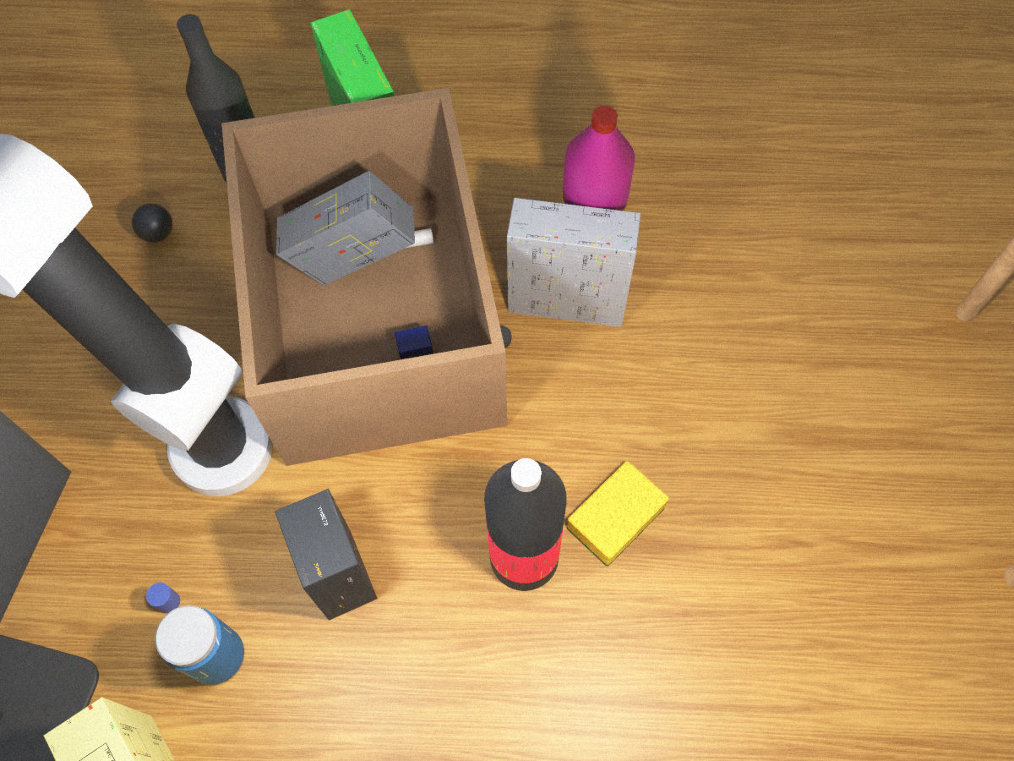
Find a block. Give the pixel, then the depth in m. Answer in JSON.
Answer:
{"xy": [414, 342], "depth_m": 1.352}

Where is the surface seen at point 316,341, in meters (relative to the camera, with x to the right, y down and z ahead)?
(-0.269, -0.055, 1.406)

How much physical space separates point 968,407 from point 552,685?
0.678 m

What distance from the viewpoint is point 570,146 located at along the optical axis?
1.248 meters

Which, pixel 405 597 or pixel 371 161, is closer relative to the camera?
pixel 405 597

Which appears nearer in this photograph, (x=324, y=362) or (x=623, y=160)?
(x=623, y=160)

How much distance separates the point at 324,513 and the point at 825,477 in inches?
25.80

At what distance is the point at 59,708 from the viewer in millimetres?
1189

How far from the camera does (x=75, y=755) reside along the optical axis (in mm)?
1025

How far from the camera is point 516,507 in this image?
102.0cm

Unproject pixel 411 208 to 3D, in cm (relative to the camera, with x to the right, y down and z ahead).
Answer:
(-13.3, -24.0, 139.5)

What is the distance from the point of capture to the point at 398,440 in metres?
1.325

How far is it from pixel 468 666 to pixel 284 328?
0.539m

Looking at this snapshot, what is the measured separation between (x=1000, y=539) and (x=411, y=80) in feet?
3.598

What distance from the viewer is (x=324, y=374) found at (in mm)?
1142

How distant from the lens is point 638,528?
4.089 ft

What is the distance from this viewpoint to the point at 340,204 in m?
1.332
